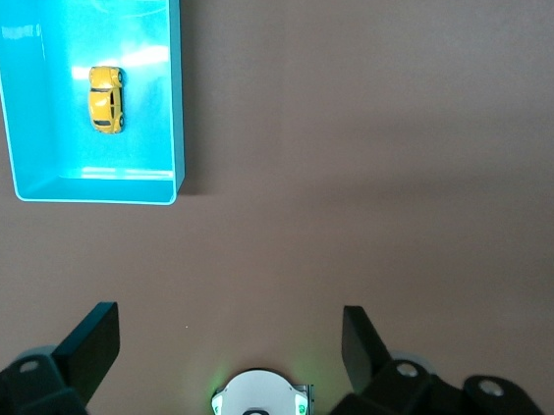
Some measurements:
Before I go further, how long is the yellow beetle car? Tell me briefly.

Probably 10 centimetres.

